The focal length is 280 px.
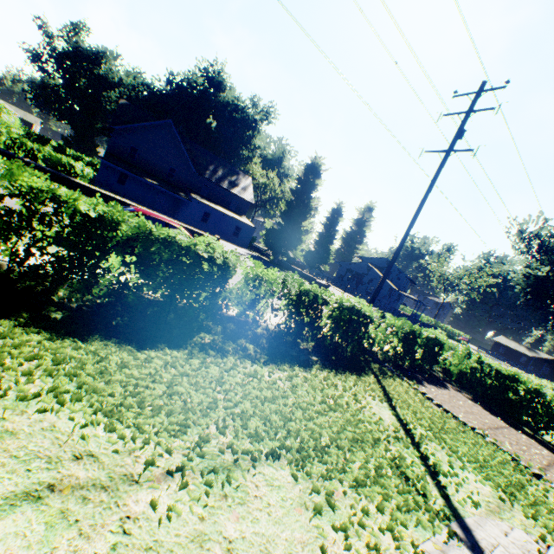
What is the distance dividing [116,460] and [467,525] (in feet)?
15.6

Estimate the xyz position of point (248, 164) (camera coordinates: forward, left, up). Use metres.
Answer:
(52.09, 5.45, 21.08)

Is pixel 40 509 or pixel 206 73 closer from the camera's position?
pixel 40 509

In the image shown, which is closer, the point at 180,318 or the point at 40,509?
the point at 40,509

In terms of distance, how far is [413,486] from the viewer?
421 centimetres

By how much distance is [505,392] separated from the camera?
11.8m

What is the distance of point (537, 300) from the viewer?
24.4 m

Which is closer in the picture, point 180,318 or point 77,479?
point 77,479

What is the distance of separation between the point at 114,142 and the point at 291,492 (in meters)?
40.9

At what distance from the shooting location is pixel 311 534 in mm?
2736

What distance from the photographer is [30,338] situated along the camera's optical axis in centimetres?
348

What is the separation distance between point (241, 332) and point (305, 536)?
4.76 meters

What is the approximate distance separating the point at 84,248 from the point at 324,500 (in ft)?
17.1

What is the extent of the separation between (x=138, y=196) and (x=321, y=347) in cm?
3649

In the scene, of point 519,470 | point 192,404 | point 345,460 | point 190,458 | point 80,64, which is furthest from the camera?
point 80,64

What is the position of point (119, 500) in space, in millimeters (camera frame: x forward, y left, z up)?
(2268, 1293, -1832)

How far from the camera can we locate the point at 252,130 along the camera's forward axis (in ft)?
174

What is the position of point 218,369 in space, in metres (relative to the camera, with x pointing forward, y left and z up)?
(4.95, 1.04, -1.65)

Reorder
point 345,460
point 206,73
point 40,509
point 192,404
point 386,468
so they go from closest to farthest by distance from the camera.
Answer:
point 40,509 < point 192,404 < point 345,460 < point 386,468 < point 206,73

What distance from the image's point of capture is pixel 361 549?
2.83m

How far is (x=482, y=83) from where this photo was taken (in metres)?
11.3

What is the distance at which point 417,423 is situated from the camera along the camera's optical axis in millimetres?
6516

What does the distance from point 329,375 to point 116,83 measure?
78.8m
